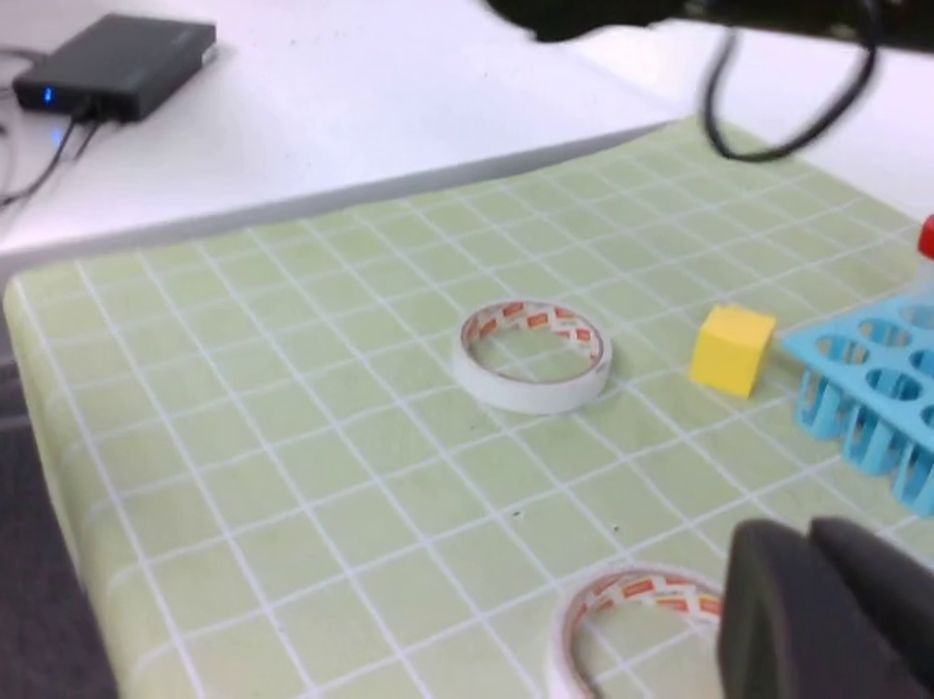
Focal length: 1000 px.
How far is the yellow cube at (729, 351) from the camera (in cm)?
59.0
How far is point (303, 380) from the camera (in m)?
0.59
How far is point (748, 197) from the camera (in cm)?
80.4
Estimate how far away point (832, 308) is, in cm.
67.1
